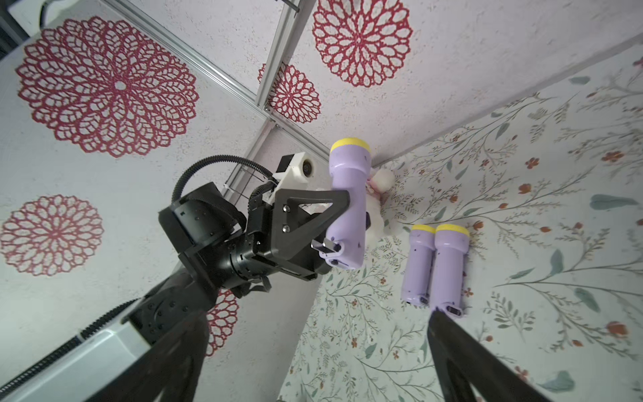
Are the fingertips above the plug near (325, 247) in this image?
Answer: no
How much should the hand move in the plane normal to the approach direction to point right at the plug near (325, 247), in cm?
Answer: 0.4 centimeters to the right / 3.4 centimeters down
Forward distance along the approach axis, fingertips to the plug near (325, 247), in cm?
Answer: 9.3 centimeters
